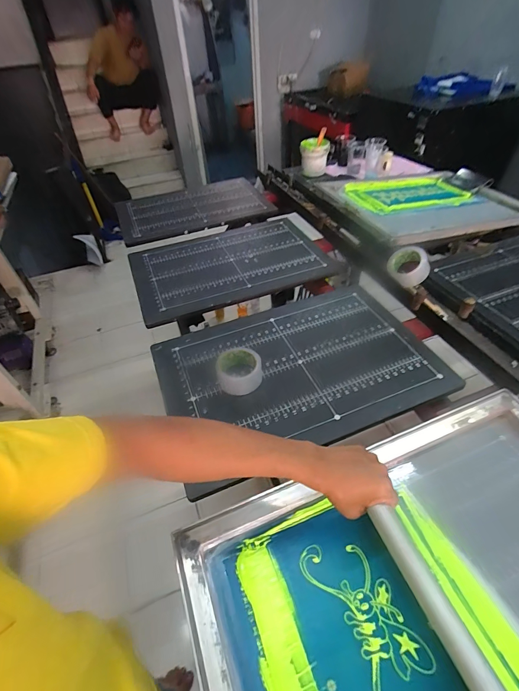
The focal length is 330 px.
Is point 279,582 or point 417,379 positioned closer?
point 279,582

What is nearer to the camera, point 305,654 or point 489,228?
point 305,654

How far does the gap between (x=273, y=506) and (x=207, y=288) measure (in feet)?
2.058

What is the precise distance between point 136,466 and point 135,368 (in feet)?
5.078

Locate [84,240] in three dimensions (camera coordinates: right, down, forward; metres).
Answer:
(-1.258, -0.760, 2.399)

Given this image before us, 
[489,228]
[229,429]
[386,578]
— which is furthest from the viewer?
[489,228]

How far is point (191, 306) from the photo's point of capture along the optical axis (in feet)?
2.935

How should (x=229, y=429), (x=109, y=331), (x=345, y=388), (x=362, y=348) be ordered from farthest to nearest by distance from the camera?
(x=109, y=331), (x=362, y=348), (x=345, y=388), (x=229, y=429)

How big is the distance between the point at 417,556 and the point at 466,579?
0.511 ft

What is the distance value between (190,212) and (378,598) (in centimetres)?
134.4

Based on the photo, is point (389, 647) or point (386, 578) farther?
point (386, 578)

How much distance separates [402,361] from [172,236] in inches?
35.72

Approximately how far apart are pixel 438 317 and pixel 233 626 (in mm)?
743

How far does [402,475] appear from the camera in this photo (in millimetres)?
551

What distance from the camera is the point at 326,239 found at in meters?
1.161

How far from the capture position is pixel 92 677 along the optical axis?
0.819 ft

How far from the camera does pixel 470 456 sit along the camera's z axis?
568 mm

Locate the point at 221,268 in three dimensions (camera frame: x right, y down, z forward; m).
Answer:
(-0.116, -0.238, 1.029)

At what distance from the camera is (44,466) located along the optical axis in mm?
279

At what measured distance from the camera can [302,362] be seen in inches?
29.70

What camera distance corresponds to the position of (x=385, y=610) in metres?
0.441

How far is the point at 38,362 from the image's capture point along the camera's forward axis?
5.778ft

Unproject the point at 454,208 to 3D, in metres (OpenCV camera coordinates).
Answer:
(0.687, -0.483, 1.171)
